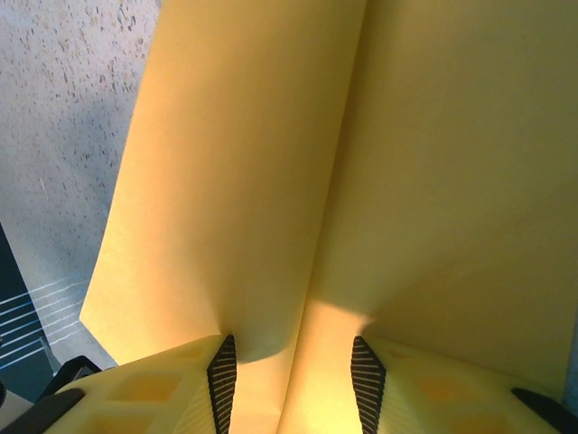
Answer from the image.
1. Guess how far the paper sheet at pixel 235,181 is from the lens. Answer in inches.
The depth is 3.6 in.
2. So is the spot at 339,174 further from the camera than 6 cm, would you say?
yes
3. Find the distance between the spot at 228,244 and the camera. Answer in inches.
About 3.8 in.
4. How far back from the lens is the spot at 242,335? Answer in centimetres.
Its depth is about 10.4 cm.
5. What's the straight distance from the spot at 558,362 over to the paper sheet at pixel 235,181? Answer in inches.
It's about 3.0 in.
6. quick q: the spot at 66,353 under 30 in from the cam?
yes
